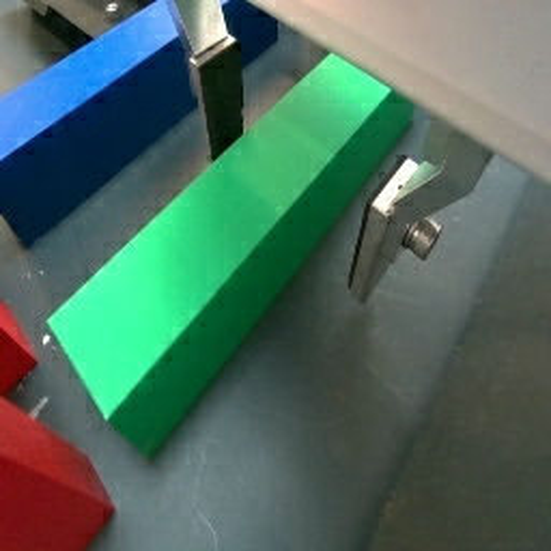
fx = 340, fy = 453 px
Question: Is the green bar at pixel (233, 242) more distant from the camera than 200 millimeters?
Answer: No.

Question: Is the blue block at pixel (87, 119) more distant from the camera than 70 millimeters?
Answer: Yes.

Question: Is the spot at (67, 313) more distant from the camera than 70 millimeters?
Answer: Yes.

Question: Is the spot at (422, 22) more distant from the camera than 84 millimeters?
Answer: No.

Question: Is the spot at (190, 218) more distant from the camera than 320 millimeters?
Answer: No.

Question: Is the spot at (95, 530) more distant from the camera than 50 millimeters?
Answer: Yes.

